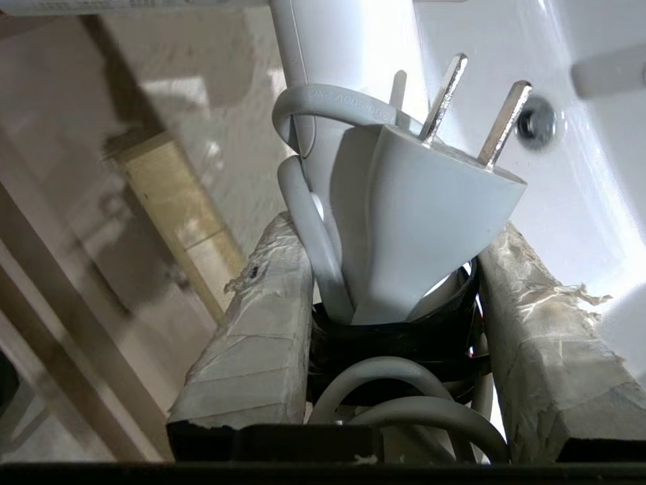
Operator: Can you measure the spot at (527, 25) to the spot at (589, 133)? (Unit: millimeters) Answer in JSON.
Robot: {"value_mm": 142}
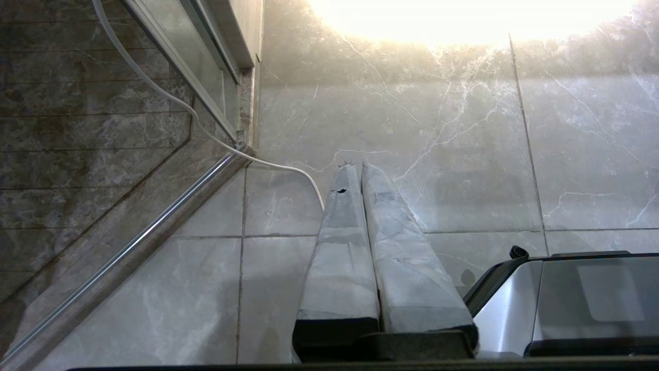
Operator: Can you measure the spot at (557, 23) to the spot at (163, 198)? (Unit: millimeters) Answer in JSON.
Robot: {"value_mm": 930}
